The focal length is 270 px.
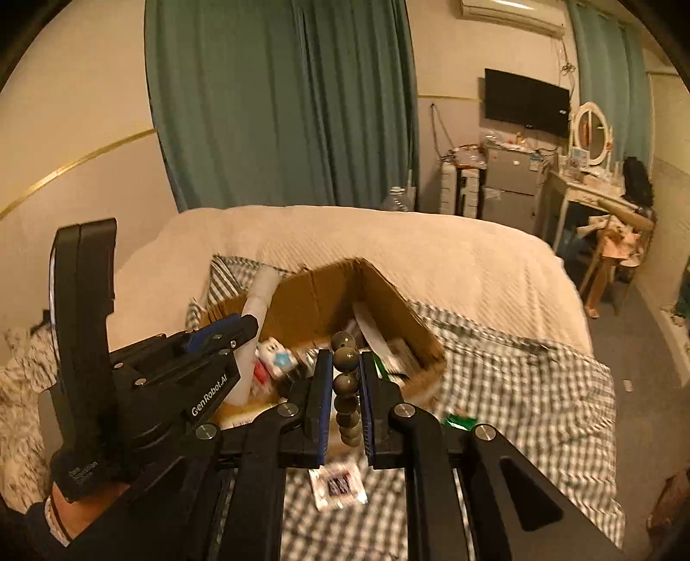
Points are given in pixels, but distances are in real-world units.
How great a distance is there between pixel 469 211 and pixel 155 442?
201.6cm

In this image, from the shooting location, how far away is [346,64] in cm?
171.3

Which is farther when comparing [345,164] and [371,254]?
[345,164]

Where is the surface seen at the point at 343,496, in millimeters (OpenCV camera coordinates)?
(-2, 262, 263)

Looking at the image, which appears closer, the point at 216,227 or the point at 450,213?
the point at 216,227

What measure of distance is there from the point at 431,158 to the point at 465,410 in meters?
2.15

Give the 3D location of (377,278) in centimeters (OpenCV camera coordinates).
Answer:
(4.7, -1.6, 38.4)

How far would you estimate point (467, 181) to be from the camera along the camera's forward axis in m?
1.59

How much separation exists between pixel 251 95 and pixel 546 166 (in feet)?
7.49

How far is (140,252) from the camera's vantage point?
60.7 cm

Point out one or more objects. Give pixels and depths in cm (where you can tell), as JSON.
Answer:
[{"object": "checked cloth", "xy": [518, 380], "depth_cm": 35.9}, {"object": "sachet", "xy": [339, 486], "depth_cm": 27.4}, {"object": "dark bead bracelet", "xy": [346, 382]}]

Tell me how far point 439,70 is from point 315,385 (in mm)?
2379

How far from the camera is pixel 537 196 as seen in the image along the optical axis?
1.55m

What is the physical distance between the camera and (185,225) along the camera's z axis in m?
0.87

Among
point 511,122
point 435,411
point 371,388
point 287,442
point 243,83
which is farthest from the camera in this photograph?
point 511,122

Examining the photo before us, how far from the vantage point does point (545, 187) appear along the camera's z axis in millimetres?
1612

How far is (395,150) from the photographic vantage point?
2108 mm

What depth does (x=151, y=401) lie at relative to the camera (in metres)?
0.09
